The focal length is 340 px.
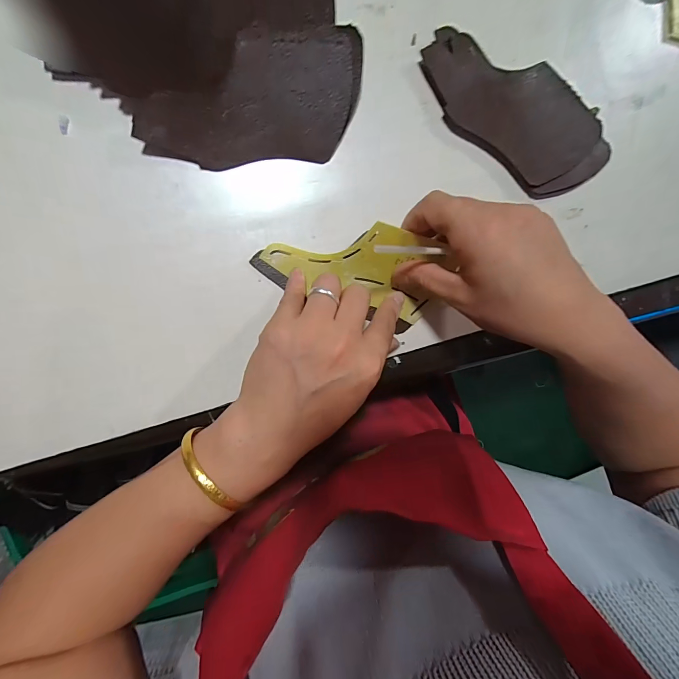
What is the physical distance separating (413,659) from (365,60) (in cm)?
37.7

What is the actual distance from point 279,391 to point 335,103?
0.683ft

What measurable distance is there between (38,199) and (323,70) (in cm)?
21.9

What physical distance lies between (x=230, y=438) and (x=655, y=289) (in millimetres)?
388

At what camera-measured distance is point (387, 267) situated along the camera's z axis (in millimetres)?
259

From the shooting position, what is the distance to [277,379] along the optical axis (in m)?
0.201

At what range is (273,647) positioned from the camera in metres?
0.163

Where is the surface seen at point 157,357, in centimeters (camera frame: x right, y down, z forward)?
(-14.4, 1.5, 26.5)

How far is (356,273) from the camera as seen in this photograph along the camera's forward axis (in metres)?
0.264

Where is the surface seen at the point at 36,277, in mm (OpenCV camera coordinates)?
(-220, -45, 243)

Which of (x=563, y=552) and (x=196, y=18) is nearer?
(x=563, y=552)

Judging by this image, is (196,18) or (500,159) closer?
(196,18)

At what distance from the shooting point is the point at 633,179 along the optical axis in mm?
289

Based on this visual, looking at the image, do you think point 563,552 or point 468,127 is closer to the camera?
point 563,552

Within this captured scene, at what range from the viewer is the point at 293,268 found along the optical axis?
259mm

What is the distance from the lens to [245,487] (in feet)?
0.676

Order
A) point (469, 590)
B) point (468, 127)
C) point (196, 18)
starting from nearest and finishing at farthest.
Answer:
1. point (469, 590)
2. point (196, 18)
3. point (468, 127)

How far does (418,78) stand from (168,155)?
19.7cm

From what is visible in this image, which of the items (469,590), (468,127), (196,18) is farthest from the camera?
(468,127)

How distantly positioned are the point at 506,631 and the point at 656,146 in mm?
391

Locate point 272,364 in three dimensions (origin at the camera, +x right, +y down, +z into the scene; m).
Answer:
(-0.040, 0.015, 0.201)

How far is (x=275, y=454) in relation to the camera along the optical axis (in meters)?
0.208

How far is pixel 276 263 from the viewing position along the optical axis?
25.8cm
